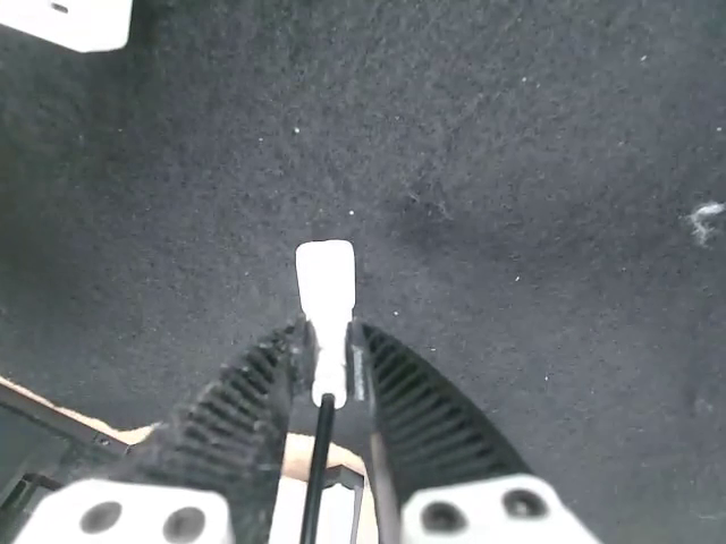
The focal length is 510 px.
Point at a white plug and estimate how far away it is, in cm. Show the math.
Location: (326, 263)
Edges: (325, 241), (325, 393)
Size in pixels = 393 - 241 = 152 px
Actual size ≈ 3.8 cm
Depth = focal length · actual size / size in pixels = 510 · 3.8 / 152 = 12.8 cm
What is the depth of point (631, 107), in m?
0.15
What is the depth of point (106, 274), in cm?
18.6
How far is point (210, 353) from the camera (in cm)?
20.0
